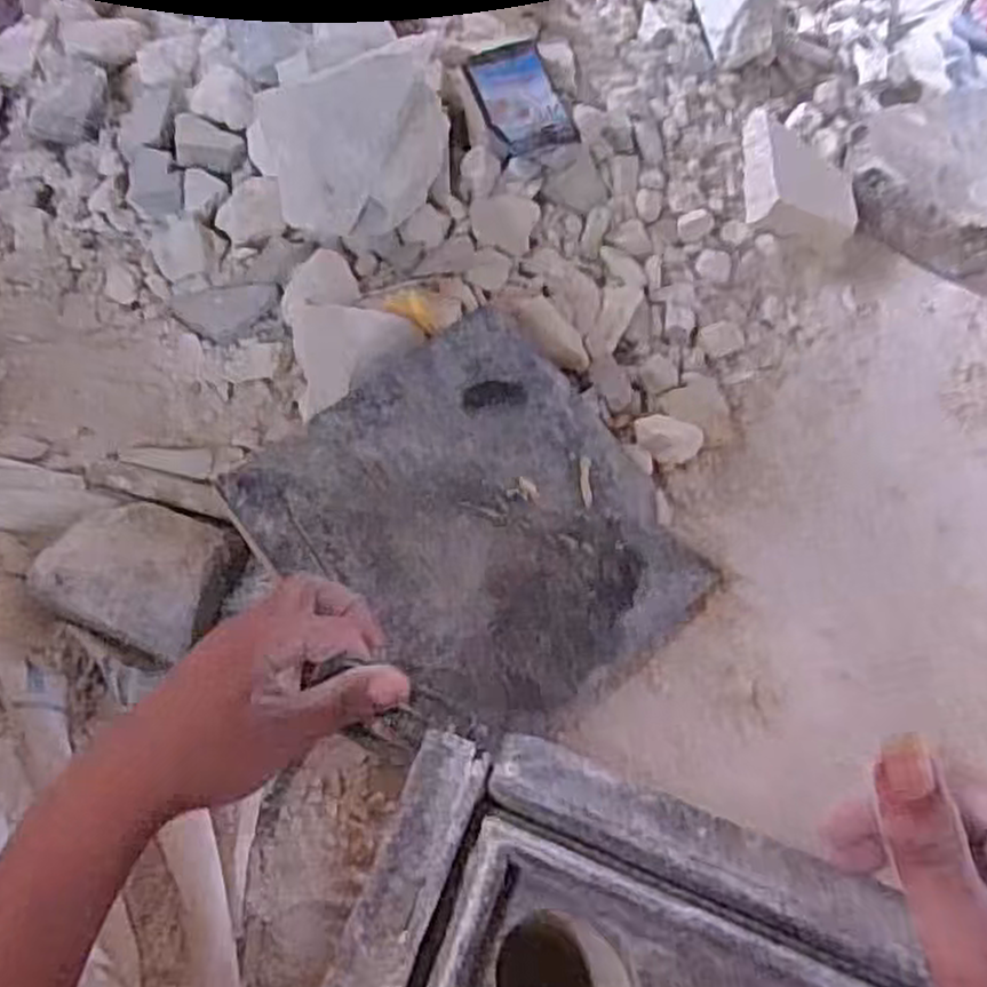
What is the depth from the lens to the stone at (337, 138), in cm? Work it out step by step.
Edge pixels: (250, 149), (438, 78)
Physical size across the line of sight ≈ 14.6 cm
Size in pixels = sqrt((438 - 250)^2 + (149 - 78)^2) = 201 px
Focal length ≈ 910 px
Depth = focal length * physical size / size in pixels = 910 * 14.6 / 201 = 66.1 cm
